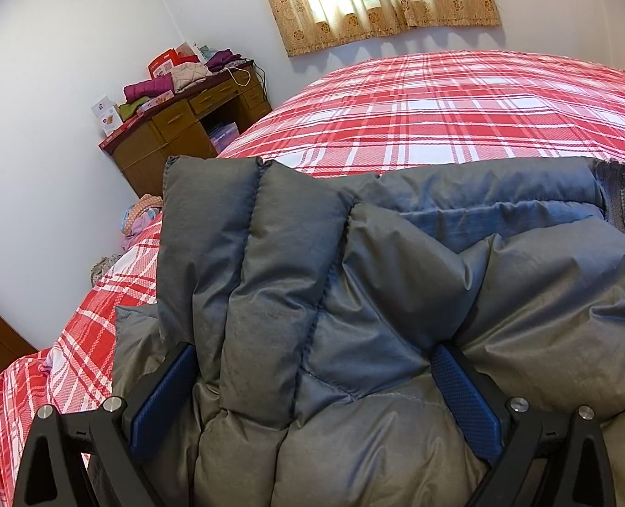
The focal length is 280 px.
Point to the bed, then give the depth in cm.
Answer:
(448,108), 29.5 cm

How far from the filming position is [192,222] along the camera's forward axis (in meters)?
0.080

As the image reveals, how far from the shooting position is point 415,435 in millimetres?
66

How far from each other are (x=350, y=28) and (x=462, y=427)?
2.015m

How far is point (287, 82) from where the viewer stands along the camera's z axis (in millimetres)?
1877

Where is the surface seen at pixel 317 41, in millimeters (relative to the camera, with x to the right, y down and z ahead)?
(37, -1441, 1514)

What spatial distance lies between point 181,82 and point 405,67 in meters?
1.394

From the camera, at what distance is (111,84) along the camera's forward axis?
1289mm

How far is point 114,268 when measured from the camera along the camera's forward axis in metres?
0.290

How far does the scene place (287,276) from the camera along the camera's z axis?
0.080m

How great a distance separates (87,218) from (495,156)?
188.9cm

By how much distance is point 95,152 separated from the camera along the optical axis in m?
1.299

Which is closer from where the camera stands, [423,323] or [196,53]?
[423,323]

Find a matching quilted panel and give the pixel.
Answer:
(220, 231)

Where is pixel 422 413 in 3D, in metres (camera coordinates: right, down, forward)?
(0.034, 0.049, 0.073)

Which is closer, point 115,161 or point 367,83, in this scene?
point 367,83

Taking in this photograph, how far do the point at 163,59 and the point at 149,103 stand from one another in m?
0.725

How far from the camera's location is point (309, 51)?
1588 mm

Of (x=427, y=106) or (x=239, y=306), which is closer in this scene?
(x=239, y=306)
